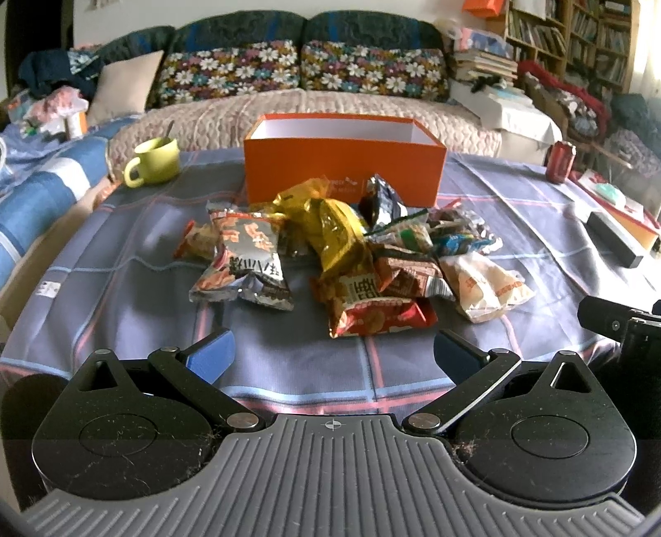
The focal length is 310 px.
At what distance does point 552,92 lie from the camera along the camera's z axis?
45.77 inches

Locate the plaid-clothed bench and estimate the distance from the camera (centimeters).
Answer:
[124,297], 28.5 centimeters

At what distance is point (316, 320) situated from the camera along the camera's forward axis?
284 mm

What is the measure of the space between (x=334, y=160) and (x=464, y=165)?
0.38m

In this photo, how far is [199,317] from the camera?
27.6cm

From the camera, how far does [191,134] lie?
2.901 ft

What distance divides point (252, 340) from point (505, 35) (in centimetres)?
216.6

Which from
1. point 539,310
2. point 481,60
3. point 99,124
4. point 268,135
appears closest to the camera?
point 539,310

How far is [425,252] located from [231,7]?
1891mm

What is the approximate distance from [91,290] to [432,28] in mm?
1917

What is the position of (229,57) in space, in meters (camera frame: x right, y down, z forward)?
(-0.535, -0.995, 1.216)

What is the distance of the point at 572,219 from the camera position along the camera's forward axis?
0.48 m

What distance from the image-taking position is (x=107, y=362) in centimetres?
7.3

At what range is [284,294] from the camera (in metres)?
0.29

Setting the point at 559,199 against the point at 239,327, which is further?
the point at 559,199

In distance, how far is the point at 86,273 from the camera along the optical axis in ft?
1.02

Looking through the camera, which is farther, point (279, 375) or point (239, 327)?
point (239, 327)

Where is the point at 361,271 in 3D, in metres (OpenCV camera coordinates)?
(0.023, 0.011, 0.298)
